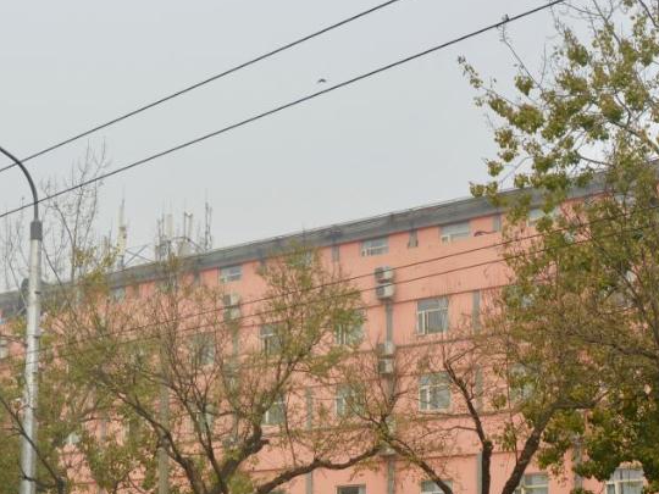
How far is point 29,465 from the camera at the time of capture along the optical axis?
24802 millimetres

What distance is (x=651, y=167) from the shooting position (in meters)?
21.6

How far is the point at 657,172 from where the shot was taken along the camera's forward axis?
2190cm

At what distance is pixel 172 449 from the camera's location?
1043 inches

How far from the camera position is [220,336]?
89.6 ft

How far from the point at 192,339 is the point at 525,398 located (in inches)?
274

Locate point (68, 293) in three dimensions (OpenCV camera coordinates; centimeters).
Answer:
(-608, 108, 2929)

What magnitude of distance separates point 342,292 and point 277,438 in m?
4.42

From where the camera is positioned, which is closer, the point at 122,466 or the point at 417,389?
the point at 417,389

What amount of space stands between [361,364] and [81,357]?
601 centimetres

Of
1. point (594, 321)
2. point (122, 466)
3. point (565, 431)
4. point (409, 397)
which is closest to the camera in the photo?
point (594, 321)

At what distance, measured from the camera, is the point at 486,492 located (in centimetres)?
2674

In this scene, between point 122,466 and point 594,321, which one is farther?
point 122,466

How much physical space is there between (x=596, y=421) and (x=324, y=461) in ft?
21.7

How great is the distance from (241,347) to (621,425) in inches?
382

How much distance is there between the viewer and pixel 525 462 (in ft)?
82.3

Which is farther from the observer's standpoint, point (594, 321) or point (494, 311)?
point (494, 311)

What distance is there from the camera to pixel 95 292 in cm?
2803

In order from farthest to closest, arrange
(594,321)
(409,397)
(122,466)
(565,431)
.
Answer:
(122,466), (409,397), (565,431), (594,321)

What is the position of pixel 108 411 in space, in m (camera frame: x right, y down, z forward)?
(-5.57, 4.16, 31.59)

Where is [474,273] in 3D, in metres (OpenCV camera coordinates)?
(5.46, 1.06, 49.70)

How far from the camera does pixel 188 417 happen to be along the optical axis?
95.0ft

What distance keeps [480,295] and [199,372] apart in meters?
23.7
